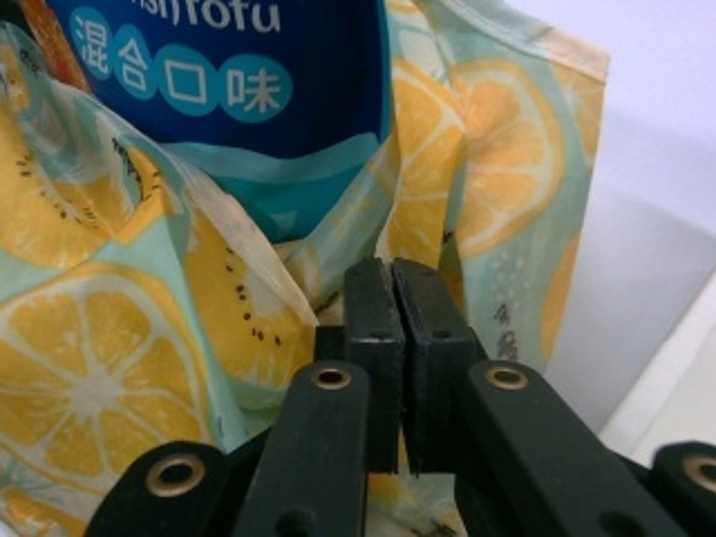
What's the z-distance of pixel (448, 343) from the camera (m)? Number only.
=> 0.076
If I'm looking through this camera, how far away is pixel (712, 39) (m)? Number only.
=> 0.303
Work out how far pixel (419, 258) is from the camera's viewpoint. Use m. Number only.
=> 0.110
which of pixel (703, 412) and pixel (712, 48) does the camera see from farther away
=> pixel (712, 48)
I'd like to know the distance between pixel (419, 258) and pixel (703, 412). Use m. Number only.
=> 0.117
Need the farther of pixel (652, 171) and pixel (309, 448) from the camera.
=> pixel (652, 171)
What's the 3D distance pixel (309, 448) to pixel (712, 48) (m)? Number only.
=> 0.360
